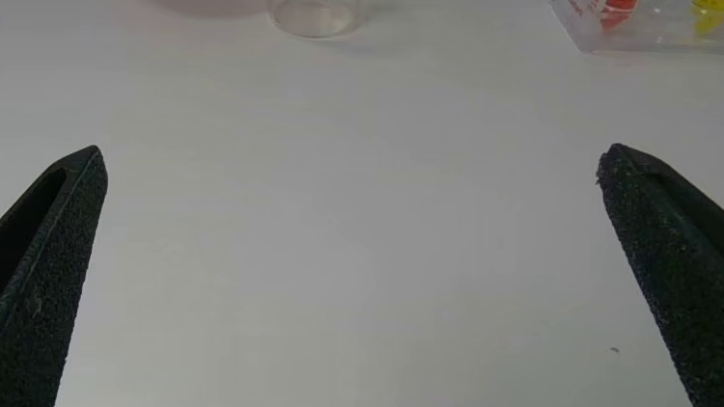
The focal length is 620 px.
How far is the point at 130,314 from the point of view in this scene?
0.293 m

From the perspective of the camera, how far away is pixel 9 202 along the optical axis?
33.6 centimetres

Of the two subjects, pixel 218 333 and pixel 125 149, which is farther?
pixel 125 149

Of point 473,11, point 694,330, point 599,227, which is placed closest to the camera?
point 694,330

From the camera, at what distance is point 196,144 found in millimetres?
382

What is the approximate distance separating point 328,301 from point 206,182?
10.8 centimetres

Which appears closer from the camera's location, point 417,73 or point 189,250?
point 189,250

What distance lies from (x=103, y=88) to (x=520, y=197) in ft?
0.931

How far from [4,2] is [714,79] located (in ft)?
1.831

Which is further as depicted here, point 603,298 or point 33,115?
point 33,115

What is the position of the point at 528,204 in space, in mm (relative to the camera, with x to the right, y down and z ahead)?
(95, 1, 369)

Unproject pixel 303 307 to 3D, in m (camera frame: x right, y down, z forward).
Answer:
(-0.029, 0.051, 0.306)

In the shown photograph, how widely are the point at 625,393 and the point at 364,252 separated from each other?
0.137 meters

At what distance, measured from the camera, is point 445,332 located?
0.305 meters

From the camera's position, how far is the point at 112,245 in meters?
0.321

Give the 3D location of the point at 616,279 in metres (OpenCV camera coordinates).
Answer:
(0.130, 0.039, 0.336)

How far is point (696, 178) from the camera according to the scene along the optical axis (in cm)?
39.8

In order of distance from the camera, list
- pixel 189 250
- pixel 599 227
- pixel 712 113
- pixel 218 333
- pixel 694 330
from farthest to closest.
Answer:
pixel 712 113 → pixel 599 227 → pixel 189 250 → pixel 218 333 → pixel 694 330

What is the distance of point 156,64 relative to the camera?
43.9 cm

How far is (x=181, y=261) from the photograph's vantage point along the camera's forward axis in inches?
12.54

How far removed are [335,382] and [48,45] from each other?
0.343m

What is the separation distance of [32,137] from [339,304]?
227mm

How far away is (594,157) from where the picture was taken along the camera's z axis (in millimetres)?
403
